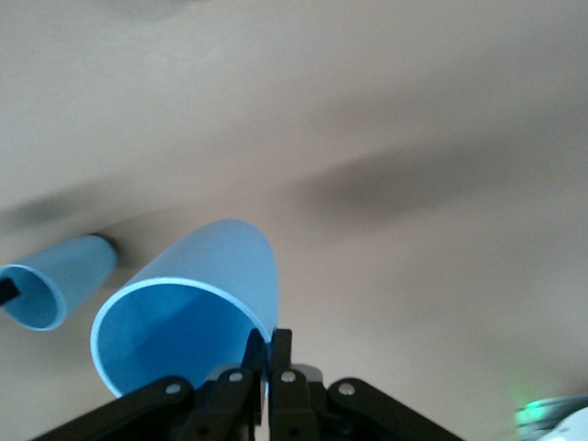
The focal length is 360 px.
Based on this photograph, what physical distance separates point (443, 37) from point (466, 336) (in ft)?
1.252

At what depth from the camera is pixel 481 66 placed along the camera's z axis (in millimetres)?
347

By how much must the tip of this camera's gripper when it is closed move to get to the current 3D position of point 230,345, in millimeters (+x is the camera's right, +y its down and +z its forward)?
(-27, 11, 40)

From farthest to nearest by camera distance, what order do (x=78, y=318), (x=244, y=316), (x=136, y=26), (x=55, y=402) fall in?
(x=55, y=402), (x=78, y=318), (x=136, y=26), (x=244, y=316)

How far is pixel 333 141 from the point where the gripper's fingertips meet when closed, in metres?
0.269

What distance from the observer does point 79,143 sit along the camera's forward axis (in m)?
0.395

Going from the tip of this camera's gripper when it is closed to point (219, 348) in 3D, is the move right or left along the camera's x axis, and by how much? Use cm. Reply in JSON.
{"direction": "left", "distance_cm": 3.3}

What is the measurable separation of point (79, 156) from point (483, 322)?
0.550 metres

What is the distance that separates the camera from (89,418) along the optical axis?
9.6cm

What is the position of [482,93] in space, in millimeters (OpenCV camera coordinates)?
(189, -131, 357)

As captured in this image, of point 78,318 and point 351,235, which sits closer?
point 351,235

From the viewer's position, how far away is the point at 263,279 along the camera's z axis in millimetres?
164

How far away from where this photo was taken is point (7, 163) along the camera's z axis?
40.8 cm

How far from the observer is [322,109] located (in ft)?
1.214

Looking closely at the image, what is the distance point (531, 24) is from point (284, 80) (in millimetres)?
238

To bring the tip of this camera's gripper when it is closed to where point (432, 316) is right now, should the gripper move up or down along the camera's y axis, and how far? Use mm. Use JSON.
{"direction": "down", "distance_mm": 68}

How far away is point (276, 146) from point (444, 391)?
44.6cm

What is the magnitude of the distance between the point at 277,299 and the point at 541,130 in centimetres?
35.8

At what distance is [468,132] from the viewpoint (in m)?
0.374

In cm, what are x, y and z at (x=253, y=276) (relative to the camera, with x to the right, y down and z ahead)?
(-1.9, 2.4, 15.8)

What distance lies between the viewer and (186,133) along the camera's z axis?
0.386 meters

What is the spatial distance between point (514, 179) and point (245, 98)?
30.8 cm

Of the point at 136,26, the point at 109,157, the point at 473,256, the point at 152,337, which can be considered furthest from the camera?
the point at 473,256

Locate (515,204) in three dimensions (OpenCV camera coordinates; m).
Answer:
(0.253, -0.020, 0.406)

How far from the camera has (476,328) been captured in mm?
483

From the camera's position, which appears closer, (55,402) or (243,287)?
(243,287)

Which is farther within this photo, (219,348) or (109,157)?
(109,157)
